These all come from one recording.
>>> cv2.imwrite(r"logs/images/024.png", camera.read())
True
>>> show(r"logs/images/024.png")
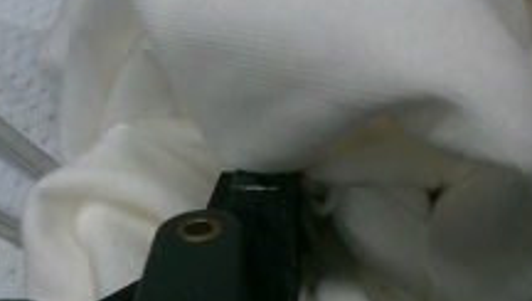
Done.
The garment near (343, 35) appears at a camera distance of 6.3 cm.
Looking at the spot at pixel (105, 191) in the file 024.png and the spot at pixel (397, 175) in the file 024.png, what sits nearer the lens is the spot at pixel (397, 175) in the file 024.png.
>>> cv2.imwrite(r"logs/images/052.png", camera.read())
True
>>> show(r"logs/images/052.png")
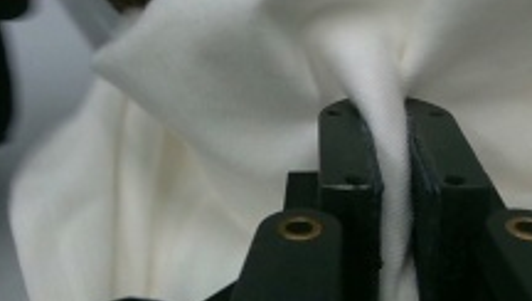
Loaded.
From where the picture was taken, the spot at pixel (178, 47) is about 12.9 cm away.
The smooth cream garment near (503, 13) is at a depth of 11.5 cm.
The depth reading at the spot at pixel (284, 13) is 11.5 cm.
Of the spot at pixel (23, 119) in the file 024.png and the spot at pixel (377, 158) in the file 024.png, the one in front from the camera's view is the spot at pixel (377, 158) in the file 024.png.
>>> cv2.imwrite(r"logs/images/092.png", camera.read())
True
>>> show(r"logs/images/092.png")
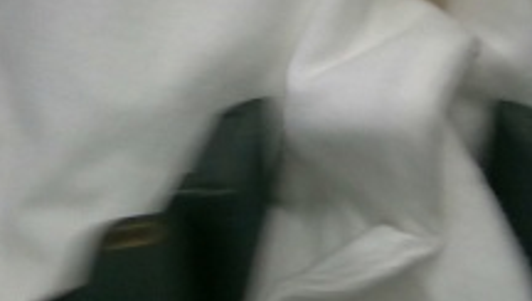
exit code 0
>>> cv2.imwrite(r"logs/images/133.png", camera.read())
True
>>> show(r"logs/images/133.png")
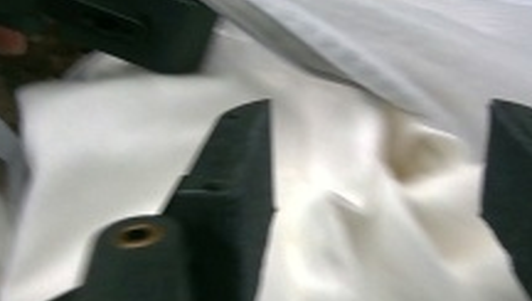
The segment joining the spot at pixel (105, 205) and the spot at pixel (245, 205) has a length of 10.0 cm.
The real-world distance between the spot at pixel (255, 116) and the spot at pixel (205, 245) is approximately 3.1 cm.
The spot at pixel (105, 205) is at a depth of 16.7 cm.
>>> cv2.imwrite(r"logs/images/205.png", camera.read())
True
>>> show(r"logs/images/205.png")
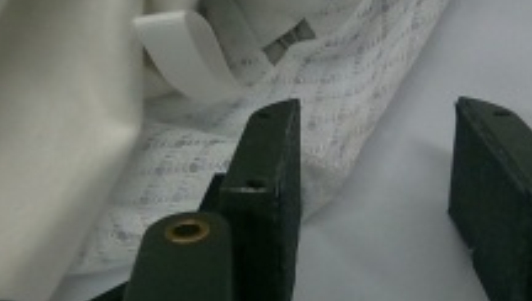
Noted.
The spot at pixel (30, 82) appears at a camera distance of 15.8 cm.
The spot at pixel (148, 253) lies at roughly 6.9 cm from the camera.
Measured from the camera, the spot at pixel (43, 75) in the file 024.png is 17.1 cm away.
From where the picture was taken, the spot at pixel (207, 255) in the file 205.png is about 6.8 cm away.
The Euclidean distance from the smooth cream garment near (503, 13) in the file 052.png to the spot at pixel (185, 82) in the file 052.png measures 7.8 cm.
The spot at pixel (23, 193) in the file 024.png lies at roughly 15.6 cm from the camera.
